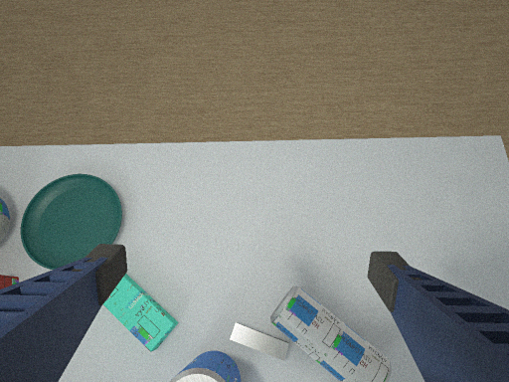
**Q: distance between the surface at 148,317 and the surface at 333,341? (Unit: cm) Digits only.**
21.3

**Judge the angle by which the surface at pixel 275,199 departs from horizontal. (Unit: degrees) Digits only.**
0

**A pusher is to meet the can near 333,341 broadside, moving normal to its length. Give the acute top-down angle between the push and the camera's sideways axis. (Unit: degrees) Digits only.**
51

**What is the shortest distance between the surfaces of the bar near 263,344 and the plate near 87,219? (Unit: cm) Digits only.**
18.9

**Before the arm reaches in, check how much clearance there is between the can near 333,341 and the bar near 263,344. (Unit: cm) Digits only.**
0.6

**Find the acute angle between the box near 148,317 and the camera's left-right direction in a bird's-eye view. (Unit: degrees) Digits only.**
39

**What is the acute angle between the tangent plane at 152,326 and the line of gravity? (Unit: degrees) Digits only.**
90

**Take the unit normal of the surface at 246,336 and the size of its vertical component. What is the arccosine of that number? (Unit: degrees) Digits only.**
0

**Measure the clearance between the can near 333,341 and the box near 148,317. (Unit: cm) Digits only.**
11.3

